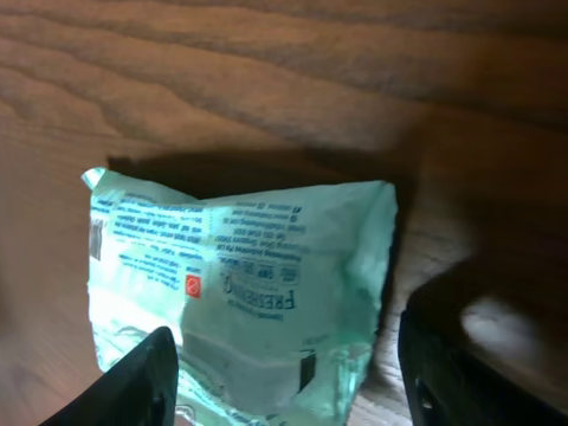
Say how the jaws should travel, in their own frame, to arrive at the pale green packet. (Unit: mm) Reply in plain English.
It needs 6 millimetres to the left, 20 millimetres up and 7 millimetres forward.
